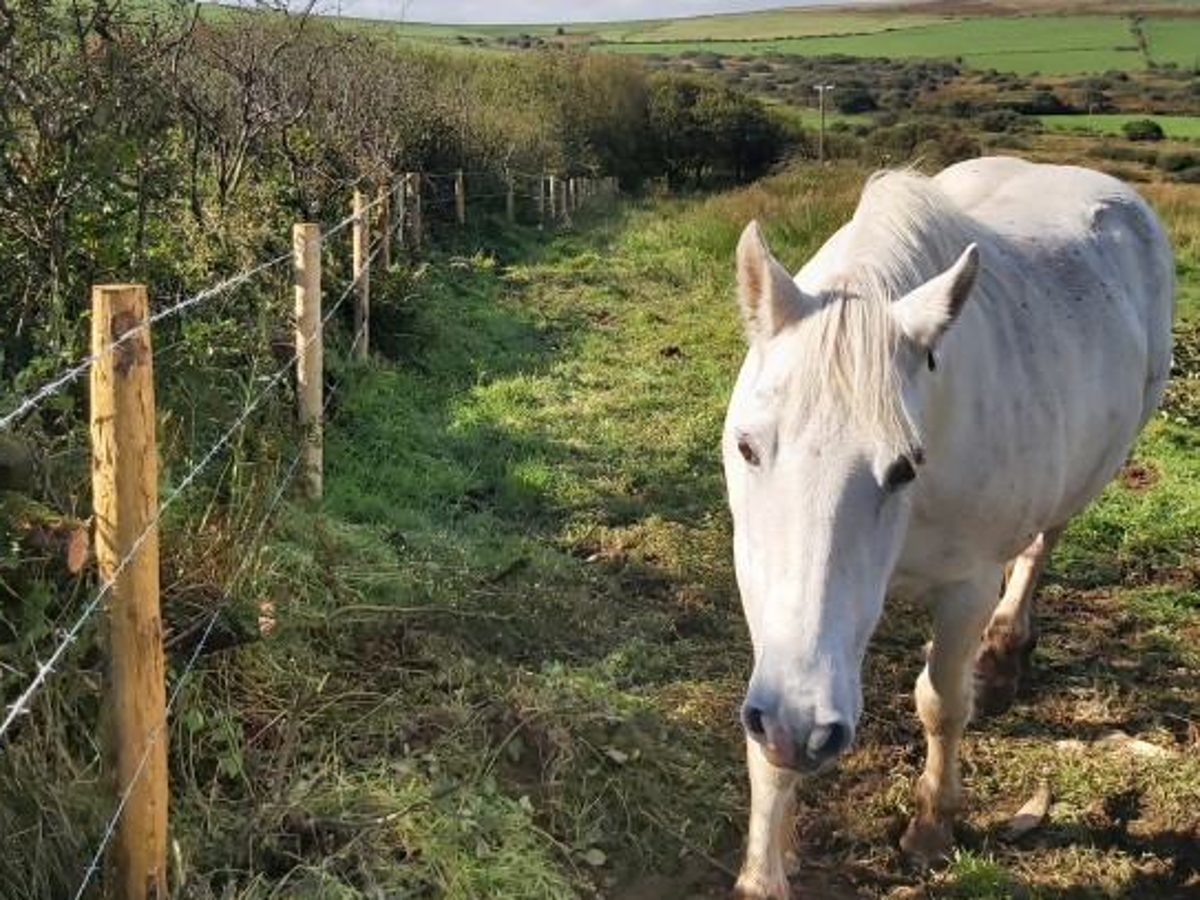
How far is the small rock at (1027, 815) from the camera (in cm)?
372.1
